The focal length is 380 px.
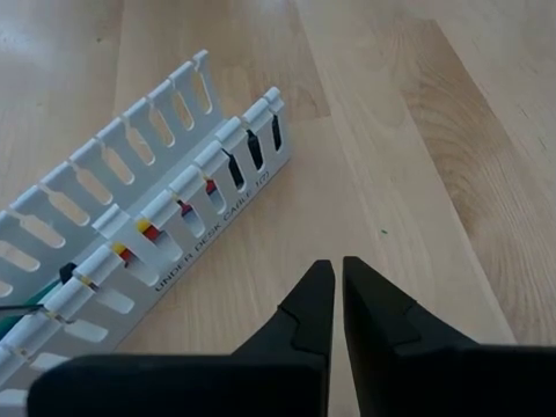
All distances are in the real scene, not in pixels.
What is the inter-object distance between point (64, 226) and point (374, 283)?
15.5cm

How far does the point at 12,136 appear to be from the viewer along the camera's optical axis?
0.240m

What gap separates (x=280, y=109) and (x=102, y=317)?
11.7 centimetres

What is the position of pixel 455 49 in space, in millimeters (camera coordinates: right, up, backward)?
(112, 100, -230)

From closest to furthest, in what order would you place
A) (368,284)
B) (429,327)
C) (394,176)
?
1. (429,327)
2. (368,284)
3. (394,176)

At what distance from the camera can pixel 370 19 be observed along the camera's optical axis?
255 millimetres

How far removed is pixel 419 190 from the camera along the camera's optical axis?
0.599 feet

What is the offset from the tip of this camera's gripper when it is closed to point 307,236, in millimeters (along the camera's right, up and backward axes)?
(-2, 7, -69)

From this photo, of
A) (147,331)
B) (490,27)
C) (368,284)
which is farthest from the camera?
(490,27)

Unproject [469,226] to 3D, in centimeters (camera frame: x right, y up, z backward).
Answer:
(9.0, -0.8, -16.9)

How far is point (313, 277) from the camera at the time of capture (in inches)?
3.51

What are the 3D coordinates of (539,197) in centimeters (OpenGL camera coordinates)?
(12.6, 0.5, -17.2)

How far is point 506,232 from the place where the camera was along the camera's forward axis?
0.166m

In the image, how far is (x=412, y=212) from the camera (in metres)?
0.177

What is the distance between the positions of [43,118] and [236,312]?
7.25 inches

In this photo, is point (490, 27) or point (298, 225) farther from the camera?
point (490, 27)

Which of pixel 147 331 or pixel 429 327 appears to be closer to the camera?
pixel 429 327

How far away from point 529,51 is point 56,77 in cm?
31.0

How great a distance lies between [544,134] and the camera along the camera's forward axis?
0.189m

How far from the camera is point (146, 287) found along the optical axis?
6.40 inches

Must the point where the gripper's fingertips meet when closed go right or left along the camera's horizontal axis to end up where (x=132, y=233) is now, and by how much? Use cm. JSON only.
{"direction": "left", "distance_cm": 7.2}

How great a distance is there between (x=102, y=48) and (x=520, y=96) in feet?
0.909

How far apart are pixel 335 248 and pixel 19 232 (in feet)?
0.454

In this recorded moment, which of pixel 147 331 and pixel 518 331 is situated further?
pixel 147 331

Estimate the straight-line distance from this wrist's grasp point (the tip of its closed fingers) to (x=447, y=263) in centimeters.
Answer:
8.0

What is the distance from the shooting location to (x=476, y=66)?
0.723 ft

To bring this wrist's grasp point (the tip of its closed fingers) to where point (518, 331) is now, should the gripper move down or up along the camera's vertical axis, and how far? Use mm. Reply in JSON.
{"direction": "down", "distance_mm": 30}
